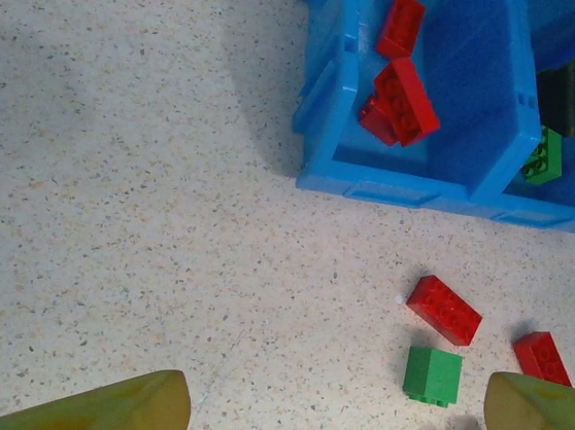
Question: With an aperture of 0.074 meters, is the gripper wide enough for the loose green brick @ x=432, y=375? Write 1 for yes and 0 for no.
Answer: 1

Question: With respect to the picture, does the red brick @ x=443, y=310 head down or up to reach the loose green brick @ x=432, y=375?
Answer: down

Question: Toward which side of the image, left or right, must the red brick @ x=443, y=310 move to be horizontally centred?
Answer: left

